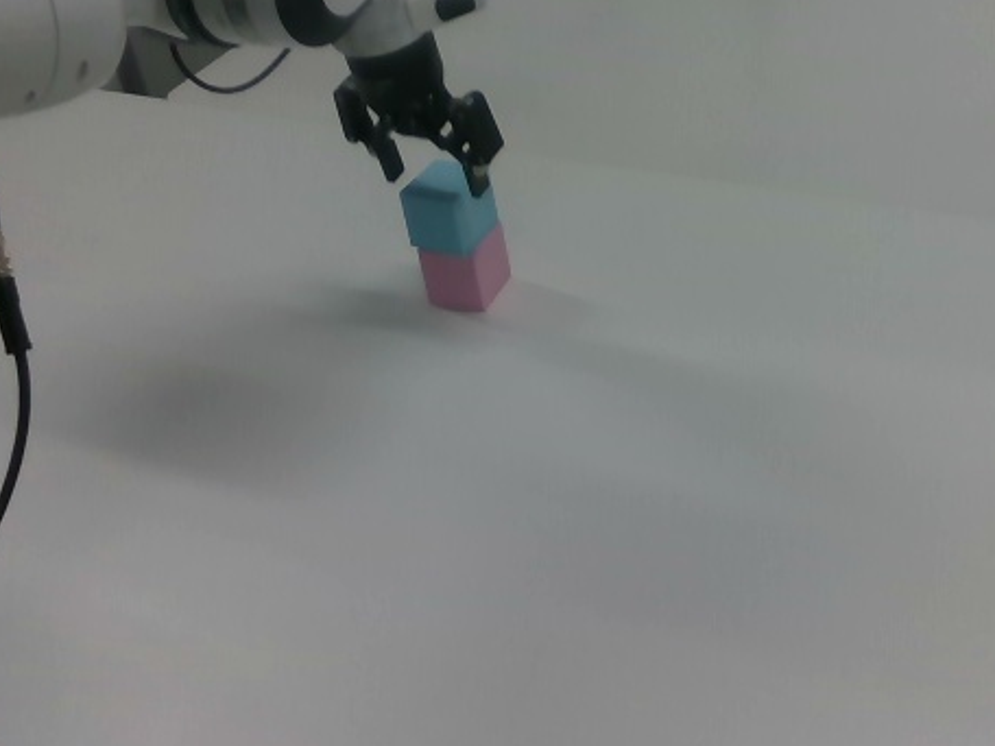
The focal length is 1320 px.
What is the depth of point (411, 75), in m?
1.065
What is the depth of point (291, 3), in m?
0.906
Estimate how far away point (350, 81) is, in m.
1.145
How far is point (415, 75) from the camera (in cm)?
106.8
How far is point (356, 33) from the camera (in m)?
1.027
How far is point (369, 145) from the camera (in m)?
1.168
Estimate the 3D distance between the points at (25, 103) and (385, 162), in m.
0.480
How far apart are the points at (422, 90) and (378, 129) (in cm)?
8.0
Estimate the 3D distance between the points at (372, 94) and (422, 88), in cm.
4.1
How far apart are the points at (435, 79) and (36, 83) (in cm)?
41.7
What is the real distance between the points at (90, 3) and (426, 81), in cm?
38.4
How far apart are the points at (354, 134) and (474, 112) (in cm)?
13.7
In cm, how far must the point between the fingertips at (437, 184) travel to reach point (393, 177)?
4.4
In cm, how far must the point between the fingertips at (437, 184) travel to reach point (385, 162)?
5.0
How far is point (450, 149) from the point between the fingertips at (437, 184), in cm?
7.2
